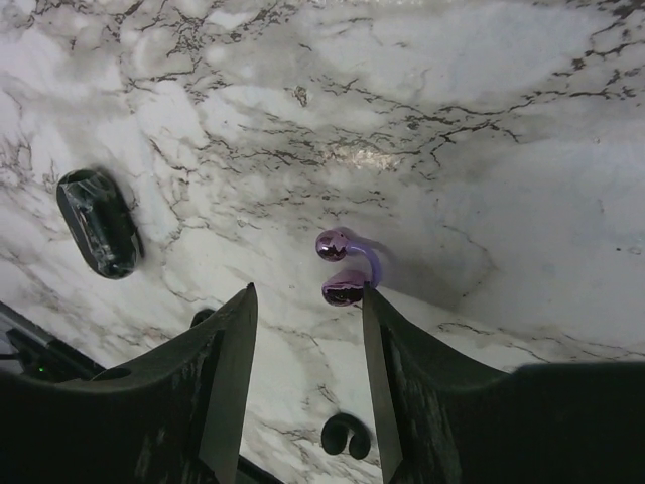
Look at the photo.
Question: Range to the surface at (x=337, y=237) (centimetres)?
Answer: I'd estimate 15.4 centimetres.

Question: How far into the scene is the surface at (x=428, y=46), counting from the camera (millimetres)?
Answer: Maybe 111 millimetres.

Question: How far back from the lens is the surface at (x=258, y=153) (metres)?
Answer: Maybe 0.161 metres.

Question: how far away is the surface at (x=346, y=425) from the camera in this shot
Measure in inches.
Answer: It's roughly 8.2 inches from the lens.

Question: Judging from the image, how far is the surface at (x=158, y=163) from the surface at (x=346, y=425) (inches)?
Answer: I'd say 6.5 inches.

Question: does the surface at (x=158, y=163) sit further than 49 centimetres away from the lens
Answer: no

